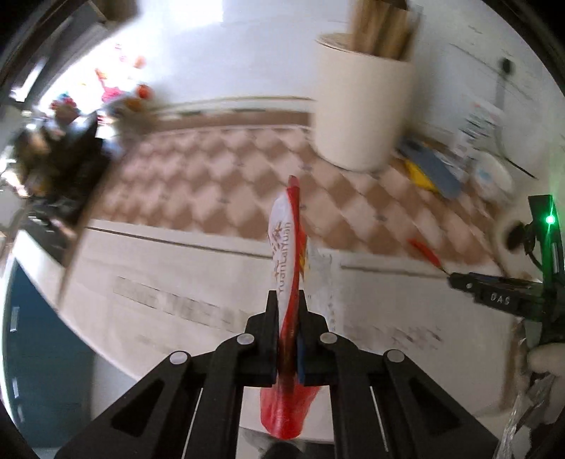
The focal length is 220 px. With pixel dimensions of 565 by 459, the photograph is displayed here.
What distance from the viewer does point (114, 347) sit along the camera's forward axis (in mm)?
240

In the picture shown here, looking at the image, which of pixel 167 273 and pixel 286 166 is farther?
pixel 286 166

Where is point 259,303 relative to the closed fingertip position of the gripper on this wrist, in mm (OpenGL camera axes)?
(-32, -51, -152)

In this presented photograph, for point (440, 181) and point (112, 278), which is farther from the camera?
point (440, 181)

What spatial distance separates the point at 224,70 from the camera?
14.26 inches

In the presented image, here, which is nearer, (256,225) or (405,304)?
(405,304)

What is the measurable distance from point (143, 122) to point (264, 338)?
2.396 feet

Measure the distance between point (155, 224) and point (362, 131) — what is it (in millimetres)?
393

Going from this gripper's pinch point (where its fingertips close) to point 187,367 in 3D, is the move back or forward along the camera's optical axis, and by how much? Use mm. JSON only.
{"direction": "back", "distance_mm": 72}

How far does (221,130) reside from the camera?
478 mm

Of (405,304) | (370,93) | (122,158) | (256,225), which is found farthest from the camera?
(122,158)

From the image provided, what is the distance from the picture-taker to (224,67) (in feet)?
1.166

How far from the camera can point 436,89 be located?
28.3 centimetres

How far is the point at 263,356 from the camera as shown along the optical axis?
0.229 ft

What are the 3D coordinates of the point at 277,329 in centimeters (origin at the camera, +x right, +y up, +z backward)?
(-0.2, -3.7, -8.4)

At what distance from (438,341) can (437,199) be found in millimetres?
283

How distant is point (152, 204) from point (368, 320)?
1.438ft

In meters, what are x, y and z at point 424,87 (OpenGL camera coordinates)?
(0.295, 0.318, -0.293)

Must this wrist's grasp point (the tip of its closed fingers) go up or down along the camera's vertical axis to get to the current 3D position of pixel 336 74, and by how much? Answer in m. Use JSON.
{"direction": "up", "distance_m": 0.254}

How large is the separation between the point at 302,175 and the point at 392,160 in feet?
0.704

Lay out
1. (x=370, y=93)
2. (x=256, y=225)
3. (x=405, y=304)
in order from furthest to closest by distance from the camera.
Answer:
(x=256, y=225), (x=405, y=304), (x=370, y=93)

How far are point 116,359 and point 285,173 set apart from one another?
45.3cm

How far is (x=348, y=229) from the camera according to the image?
33.6 centimetres

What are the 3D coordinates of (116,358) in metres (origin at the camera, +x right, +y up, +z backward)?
(-0.270, -0.192, -0.232)

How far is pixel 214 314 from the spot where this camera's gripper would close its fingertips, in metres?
0.186

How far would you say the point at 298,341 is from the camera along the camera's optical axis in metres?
0.078

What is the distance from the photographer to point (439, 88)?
27.6cm
